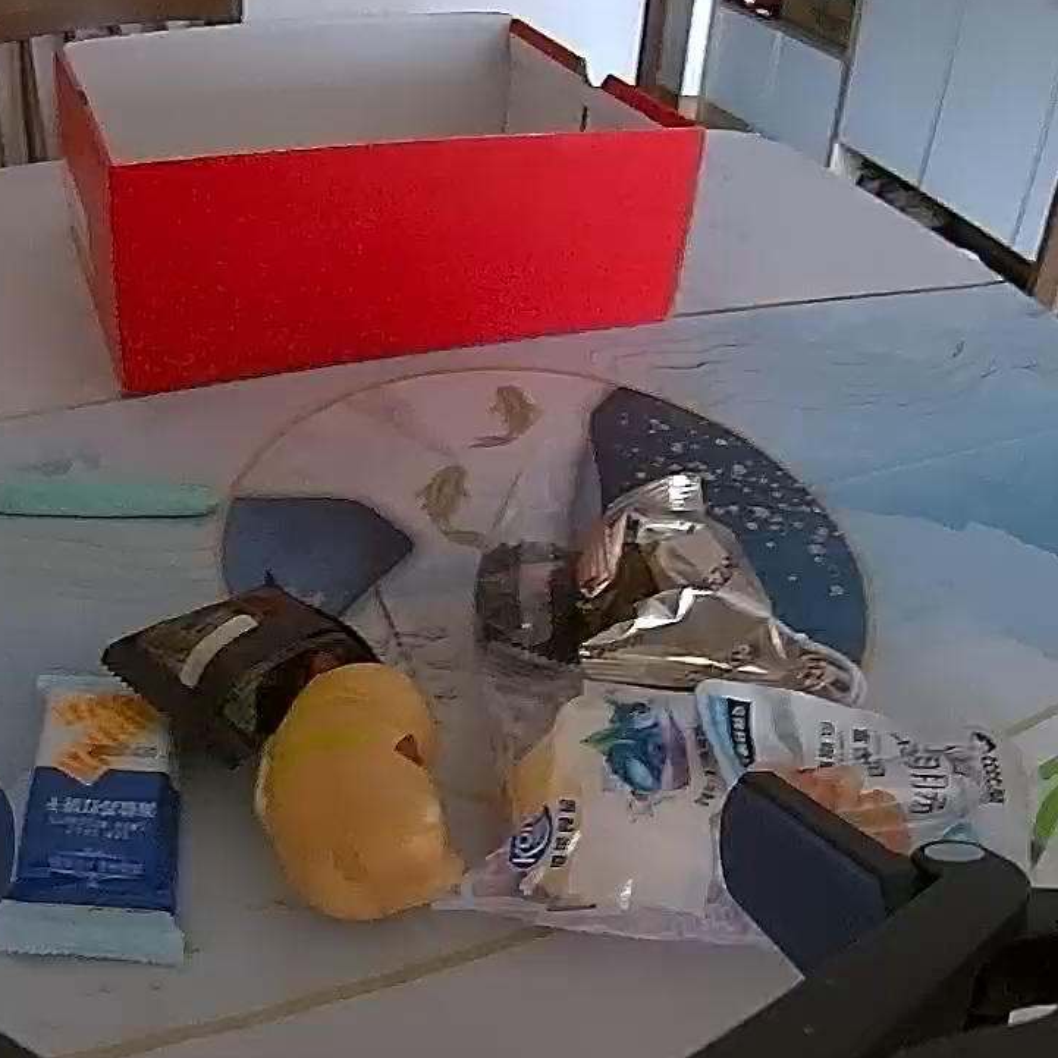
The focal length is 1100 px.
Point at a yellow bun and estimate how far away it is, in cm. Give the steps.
Pixel: (358, 793)
Edge pixels: (257, 813), (434, 777)
Size in the image = √((434 - 257)² + (813 - 777)²) = 181 px
Real size ≈ 4.5 cm
Distance from the camera = focal length × real size / size in the image = 1100 × 4.5 / 181 = 27.3 cm
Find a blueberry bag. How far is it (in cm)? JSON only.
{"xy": [600, 807], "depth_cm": 25.6}
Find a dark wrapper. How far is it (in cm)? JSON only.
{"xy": [234, 668], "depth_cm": 30.2}
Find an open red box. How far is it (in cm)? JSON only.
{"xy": [380, 235], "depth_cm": 45.4}
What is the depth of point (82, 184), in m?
0.491
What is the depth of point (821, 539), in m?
0.413
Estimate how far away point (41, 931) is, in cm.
26.2
